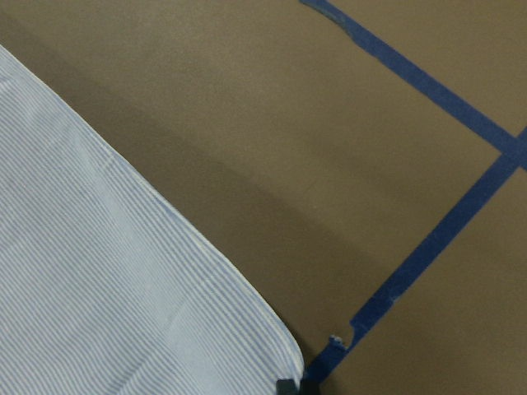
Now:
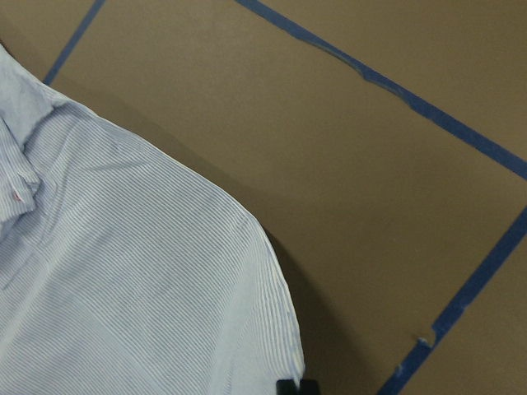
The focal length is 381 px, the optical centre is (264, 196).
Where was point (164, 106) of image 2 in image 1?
[46, 16]
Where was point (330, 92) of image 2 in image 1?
[256, 14]
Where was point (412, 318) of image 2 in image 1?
[328, 309]
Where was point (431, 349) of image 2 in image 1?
[346, 351]
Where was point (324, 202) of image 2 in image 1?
[232, 153]
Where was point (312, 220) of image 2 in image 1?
[215, 175]
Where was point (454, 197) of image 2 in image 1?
[396, 157]
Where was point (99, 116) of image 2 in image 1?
out of view
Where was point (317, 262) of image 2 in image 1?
[215, 230]
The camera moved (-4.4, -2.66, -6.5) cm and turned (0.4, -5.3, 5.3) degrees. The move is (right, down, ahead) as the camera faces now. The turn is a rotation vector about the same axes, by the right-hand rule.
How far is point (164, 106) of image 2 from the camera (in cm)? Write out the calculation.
In image 1: (46, 16)
Lens distortion: small
Without the rotation = (46, 16) rotated by (-0.4, 5.3, -5.3) degrees = (77, 46)
Parallax in x = 77 - 164 = -87 px
Pixels from centre = 77 - 264 = -187 px
Depth = (focal length · move right - pixels from centre · move ahead) / parallax = (381 · (-4.4) - (-187) · (-6.5)) / (-87) = (-1676.4 - 1215.5) / (-87) = -2891.9 / (-87) = 33.2 cm
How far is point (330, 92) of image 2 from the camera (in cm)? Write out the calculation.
In image 1: (256, 14)
Lens distortion: small
Without the rotation = (256, 14) rotated by (-0.4, 5.3, -5.3) degrees = (275, 17)
Parallax in y = 17 - 92 = -75 px
Pixels from centre = 17 - 196 = -179 px
Depth = (focal length · move down - pixels from centre · move ahead) / parallax = (381 · (-2.66) - (-179) · (-6.5)) / (-75) = (-1013.46 - 1163.5) / (-75) = -2176.96 / (-75) = 29.0 cm
